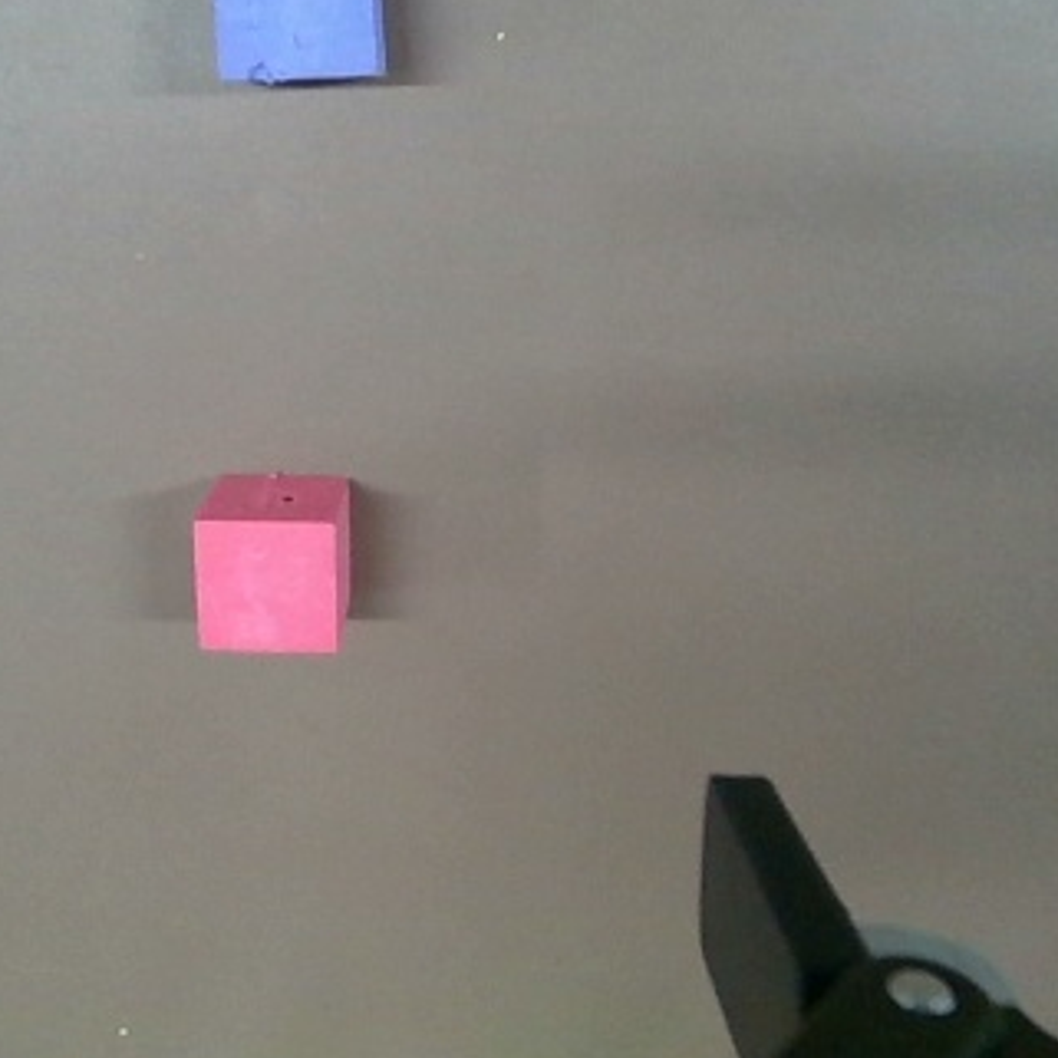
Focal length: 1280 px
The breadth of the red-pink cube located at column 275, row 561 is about 6.6 centimetres.
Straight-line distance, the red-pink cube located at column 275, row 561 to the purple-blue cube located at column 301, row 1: 22.5 centimetres.
